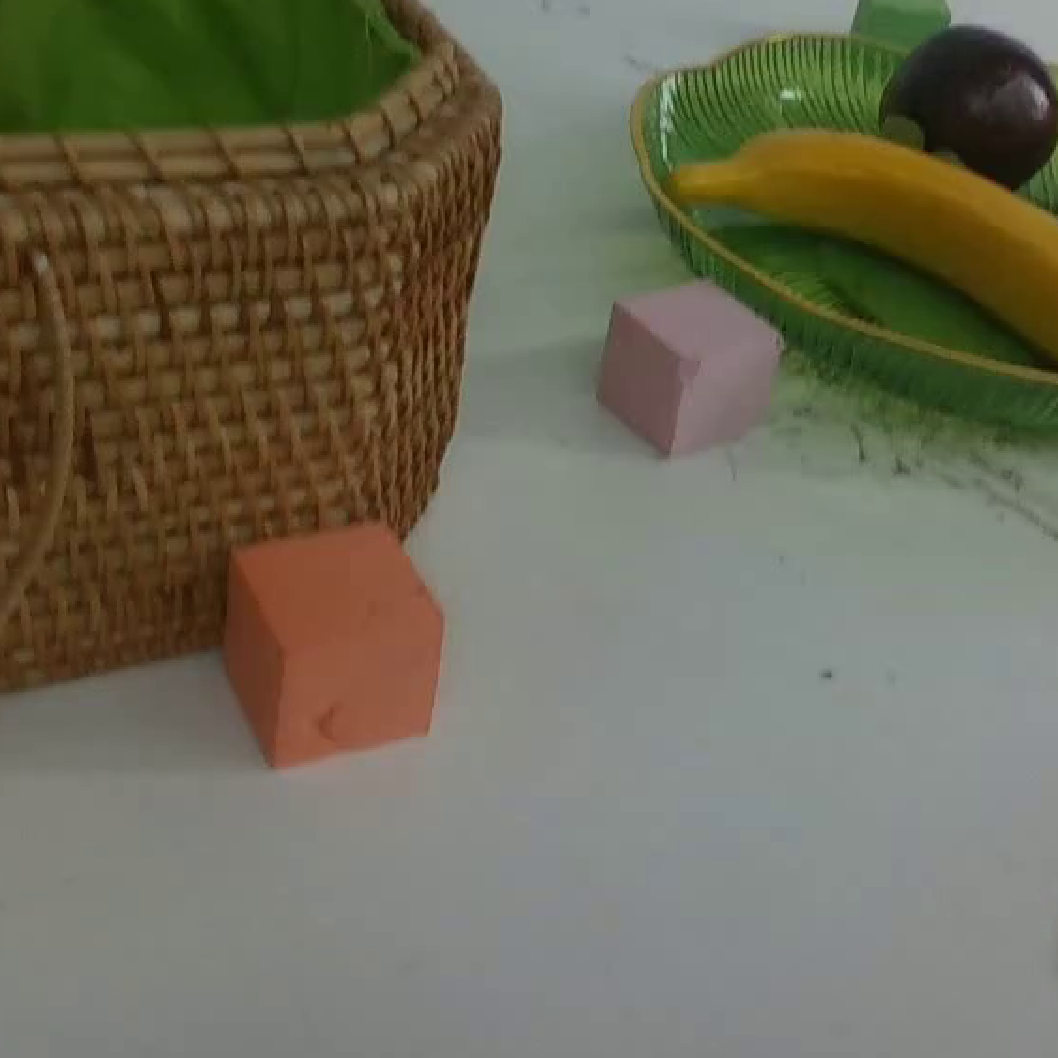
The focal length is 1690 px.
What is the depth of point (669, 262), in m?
0.56
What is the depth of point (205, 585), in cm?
35.7
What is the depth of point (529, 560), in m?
0.42
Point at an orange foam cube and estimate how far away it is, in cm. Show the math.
Position in the image: (333, 637)
Opposite edges: (226, 666), (442, 615)
Apparent size = sqrt((442 - 226)^2 + (666 - 615)^2) = 222 px
Physical size ≈ 4.8 cm
Distance from the camera = focal length * physical size / apparent size = 1690 * 4.8 / 222 = 36.5 cm
